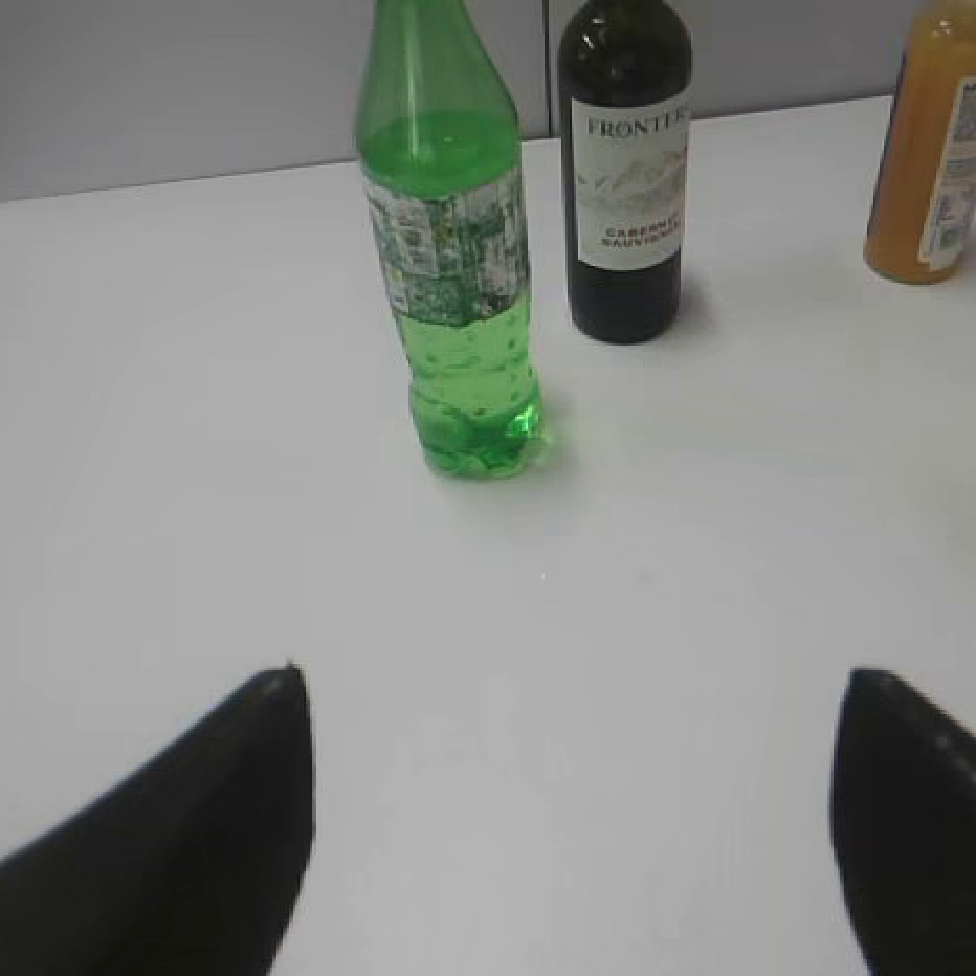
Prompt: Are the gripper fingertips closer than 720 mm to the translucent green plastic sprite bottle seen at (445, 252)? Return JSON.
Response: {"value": true}

